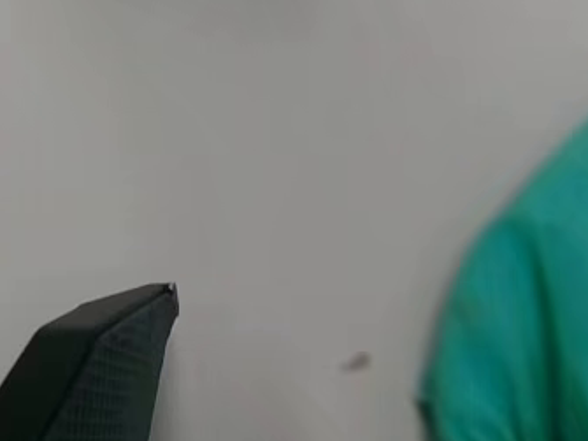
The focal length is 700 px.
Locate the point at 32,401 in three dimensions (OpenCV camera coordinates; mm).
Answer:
(-25, 17, 67)

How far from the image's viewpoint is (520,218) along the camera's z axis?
14.6 centimetres

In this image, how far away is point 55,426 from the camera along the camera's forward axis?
65mm

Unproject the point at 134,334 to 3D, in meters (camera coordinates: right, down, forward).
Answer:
(-0.019, 0.014, 0.085)

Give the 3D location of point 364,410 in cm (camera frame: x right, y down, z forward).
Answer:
(1.3, 3.4, 12.4)

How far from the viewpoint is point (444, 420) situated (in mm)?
125

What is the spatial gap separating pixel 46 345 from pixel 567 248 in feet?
0.36

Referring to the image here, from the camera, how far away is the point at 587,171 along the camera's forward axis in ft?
0.52

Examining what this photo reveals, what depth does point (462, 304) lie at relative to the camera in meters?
0.13

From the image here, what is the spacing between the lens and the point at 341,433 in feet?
0.40

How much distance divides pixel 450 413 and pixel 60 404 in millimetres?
80

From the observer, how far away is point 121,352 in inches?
3.20

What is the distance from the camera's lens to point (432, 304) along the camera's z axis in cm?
13.7

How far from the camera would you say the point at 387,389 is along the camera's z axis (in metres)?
0.13
